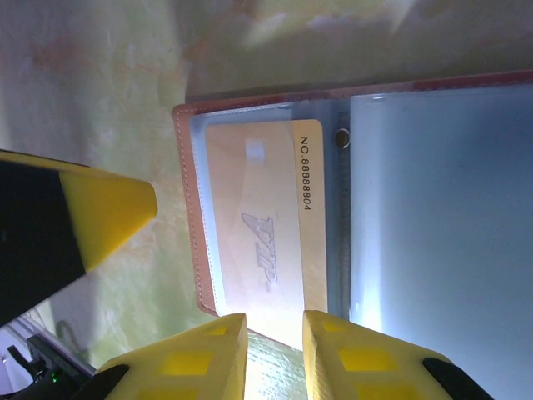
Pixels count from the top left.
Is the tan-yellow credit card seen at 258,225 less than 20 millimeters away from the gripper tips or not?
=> No.
